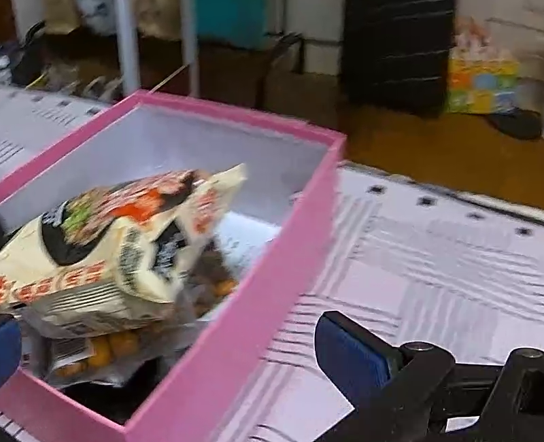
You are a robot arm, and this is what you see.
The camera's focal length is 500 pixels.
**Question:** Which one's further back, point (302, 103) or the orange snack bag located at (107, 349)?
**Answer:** point (302, 103)

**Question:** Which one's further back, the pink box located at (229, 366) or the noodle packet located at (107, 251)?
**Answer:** pink box

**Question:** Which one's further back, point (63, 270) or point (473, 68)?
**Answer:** point (473, 68)

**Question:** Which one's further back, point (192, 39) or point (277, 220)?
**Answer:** point (192, 39)

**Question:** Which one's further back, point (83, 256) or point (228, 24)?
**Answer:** point (228, 24)

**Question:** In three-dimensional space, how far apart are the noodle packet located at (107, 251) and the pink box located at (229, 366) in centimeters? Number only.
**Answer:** 10.5

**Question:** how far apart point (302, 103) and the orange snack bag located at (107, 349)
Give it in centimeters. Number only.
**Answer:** 147.3

